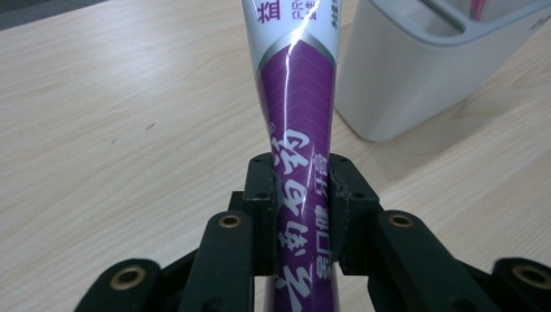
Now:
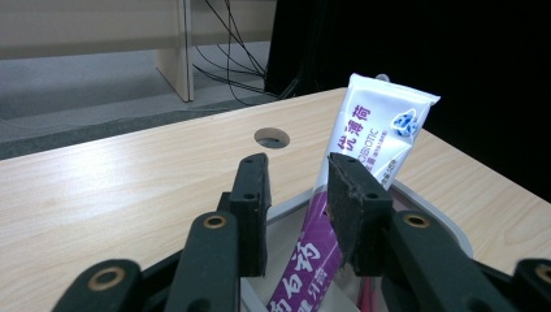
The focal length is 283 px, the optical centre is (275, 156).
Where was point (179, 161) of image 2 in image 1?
out of view
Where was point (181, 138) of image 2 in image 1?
out of view
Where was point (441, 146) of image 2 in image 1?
out of view
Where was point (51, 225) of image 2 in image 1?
[214, 28]
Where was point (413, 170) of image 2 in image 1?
out of view
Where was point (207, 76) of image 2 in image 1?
out of view
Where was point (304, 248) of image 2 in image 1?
moved
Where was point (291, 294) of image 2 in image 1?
moved
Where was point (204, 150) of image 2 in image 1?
out of view
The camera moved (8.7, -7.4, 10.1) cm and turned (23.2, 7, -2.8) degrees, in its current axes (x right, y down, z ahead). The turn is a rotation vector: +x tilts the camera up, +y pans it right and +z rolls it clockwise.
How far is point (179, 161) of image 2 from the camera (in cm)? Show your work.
Match in image 1: out of view, so can't triangulate
Depth: about 32.9 cm
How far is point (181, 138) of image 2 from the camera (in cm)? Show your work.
Match in image 1: out of view, so can't triangulate
Depth: about 36.4 cm
